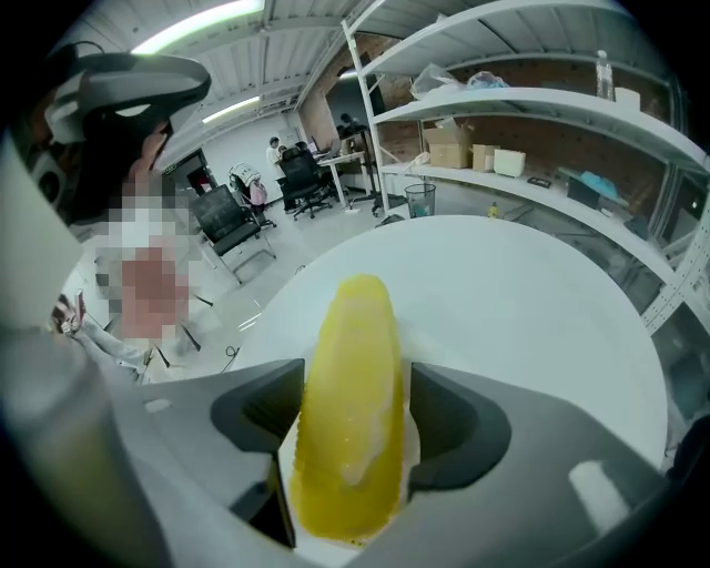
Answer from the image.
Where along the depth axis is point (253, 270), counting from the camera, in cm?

It's about 167.9 cm away.

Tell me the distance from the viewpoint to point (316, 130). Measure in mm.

2924 mm.

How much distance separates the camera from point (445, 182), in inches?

I'd say 54.6 in.

